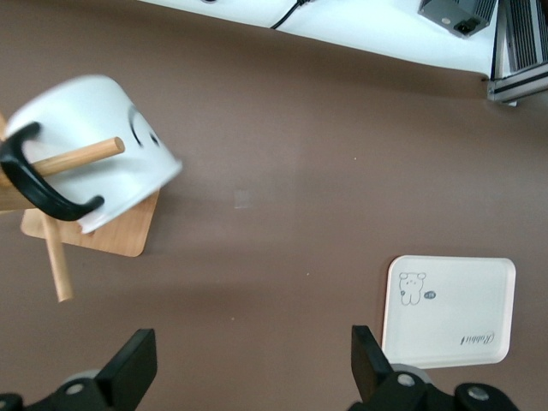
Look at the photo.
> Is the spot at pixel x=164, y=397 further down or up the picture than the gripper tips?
down
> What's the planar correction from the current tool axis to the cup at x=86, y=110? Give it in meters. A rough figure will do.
left by 0.11 m, up by 0.12 m
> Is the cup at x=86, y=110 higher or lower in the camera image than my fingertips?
higher
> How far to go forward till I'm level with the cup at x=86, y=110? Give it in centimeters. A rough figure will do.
roughly 6 cm
